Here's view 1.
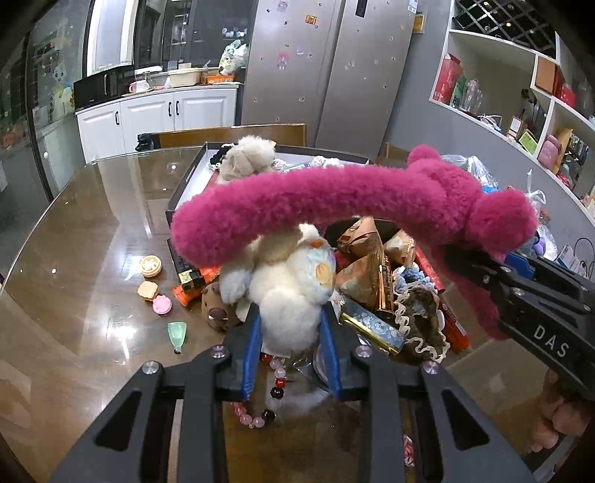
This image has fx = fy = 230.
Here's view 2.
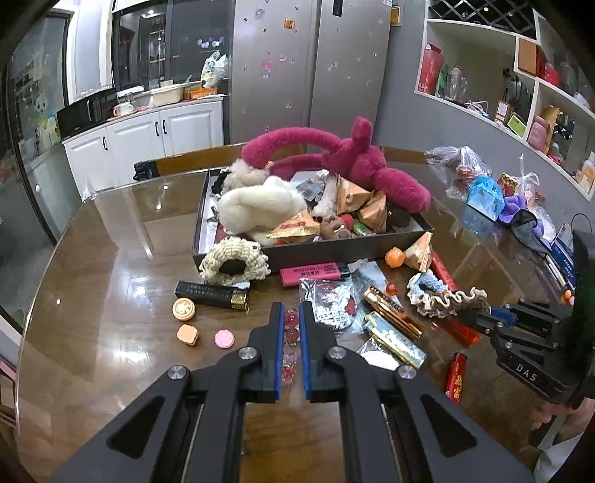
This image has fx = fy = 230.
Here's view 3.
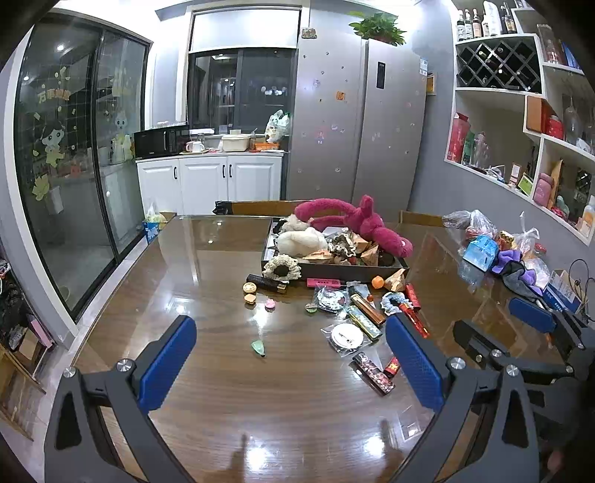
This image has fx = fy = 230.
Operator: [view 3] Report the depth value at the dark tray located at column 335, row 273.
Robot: 45.0 cm
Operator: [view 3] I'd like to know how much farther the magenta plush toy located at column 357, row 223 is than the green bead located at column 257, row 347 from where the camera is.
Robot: 20.1 cm
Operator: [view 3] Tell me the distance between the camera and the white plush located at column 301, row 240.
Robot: 46.0 cm
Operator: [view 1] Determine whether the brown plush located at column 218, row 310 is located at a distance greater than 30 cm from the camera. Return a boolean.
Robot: False
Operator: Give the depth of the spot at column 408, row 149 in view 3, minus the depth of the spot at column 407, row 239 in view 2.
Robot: 105.8 cm
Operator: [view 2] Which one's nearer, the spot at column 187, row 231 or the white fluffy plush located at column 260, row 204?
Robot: The white fluffy plush located at column 260, row 204
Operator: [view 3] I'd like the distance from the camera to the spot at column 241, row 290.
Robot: 42.5 cm
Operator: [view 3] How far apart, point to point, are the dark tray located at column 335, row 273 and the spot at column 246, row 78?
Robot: 217.6 cm
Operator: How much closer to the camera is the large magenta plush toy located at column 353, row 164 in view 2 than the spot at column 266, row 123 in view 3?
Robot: 166.6 cm
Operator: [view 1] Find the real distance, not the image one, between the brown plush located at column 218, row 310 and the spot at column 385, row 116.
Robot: 150.6 cm
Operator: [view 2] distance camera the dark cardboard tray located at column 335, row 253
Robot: 25.9 cm
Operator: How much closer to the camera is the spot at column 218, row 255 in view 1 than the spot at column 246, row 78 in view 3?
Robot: 160.9 cm
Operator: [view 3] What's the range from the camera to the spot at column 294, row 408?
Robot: 23.9 cm
